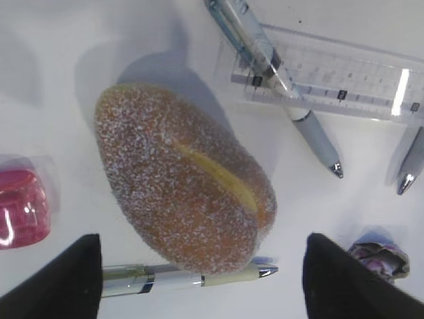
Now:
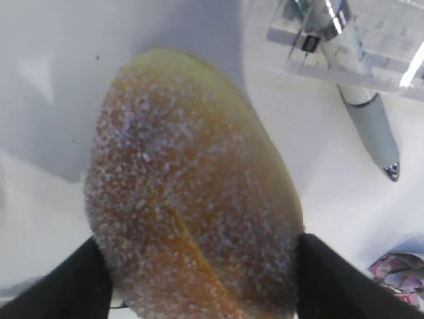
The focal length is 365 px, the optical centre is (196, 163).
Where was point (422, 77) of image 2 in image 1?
[338, 97]
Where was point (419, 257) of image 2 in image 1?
[378, 244]
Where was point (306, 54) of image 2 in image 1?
[255, 87]
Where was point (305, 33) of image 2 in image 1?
[252, 75]
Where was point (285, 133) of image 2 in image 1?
[252, 144]
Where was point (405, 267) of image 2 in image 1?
[369, 254]
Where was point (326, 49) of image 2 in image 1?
[268, 84]
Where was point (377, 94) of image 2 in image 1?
[310, 111]
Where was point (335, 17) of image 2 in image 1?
[270, 63]
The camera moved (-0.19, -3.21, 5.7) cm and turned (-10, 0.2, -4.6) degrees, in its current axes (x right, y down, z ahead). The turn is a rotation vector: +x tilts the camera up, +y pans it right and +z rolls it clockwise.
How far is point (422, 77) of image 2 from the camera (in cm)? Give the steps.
In image 1: (338, 97)
Lens distortion: small
Without the rotation = (338, 97) rotated by (10, -0.2, 4.6) degrees = (351, 41)
Disparity in x = 351 - 422 = -71 px
Pixels from centre = 351 - 196 = 155 px
Depth = (focal length × move right - pixels from centre × move ahead) / disparity = (365 × (-0.19) - 155 × 5.7) / (-71) = (-69.35 - 883.5) / (-71) = -952.85 / (-71) = 13.4 cm
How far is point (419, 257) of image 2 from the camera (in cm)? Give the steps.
In image 1: (378, 244)
Lens distortion: small
Without the rotation = (378, 244) rotated by (10, -0.2, 4.6) degrees = (367, 193)
Disparity in y = 193 - 257 = -64 px
Pixels from centre = 193 - 163 = 30 px
Depth = (focal length × move down - pixels from centre × move ahead) / disparity = (365 × (-3.21) - 30 × 5.7) / (-64) = (-1171.65 - 171) / (-64) = -1342.65 / (-64) = 21.0 cm
